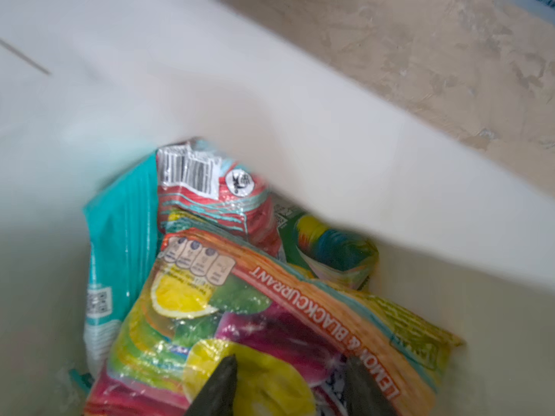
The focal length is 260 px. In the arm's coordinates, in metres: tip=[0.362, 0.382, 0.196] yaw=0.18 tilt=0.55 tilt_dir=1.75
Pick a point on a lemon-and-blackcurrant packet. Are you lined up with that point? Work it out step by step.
Lemon-and-blackcurrant packet: pixel (244, 319)
Where the gripper would land: (287, 375)
Offset right in the image ~ -0.016 m
Offset up in the image ~ 0.018 m
Image right, in the arm's axes = (cos(yaw), sin(yaw)) = (cos(0.18), sin(0.18)) = (0.984, 0.179)
Image up, in the arm's axes = (-sin(yaw), cos(yaw)) = (-0.179, 0.984)
Move = offset right * image right + offset up * image up = -0.016 * (0.984, 0.179) + 0.018 * (-0.179, 0.984) = (-0.019, 0.015) m
New position = tip + move = (0.362, 0.382) + (-0.019, 0.015) = (0.343, 0.397) m
Length of the move = sqrt((-0.019)**2 + 0.015**2) = 0.024 m
Lined up (within 0.02 m)? 0.024 >= 0.02, so no
